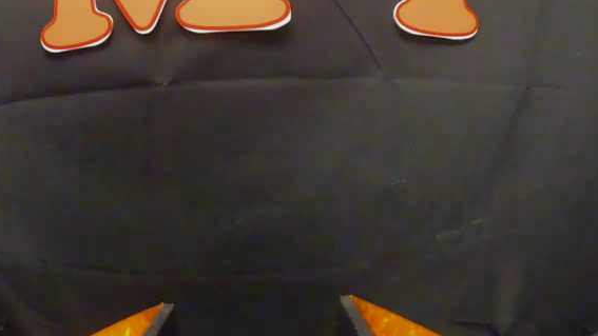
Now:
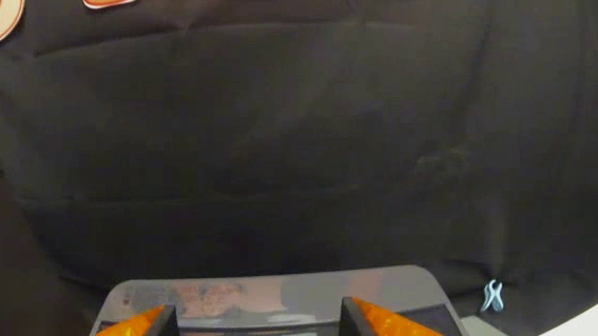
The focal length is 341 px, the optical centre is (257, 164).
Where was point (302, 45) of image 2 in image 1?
[312, 107]
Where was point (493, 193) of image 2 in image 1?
[510, 259]
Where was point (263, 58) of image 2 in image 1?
[262, 123]
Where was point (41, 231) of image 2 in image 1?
[17, 287]
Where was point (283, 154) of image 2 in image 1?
[282, 234]
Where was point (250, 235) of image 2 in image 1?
[241, 312]
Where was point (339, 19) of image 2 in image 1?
[360, 73]
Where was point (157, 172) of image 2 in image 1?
[135, 247]
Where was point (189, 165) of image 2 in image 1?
[171, 243]
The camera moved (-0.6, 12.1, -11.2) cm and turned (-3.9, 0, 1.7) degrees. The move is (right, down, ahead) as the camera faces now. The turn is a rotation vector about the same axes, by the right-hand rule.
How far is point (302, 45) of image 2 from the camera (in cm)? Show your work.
In image 1: (312, 107)
Lens distortion: too large to triangulate
Depth by eye: about 58.7 cm
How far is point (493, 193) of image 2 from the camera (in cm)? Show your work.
In image 1: (510, 259)
Lens distortion: too large to triangulate
Depth by eye: about 77.7 cm
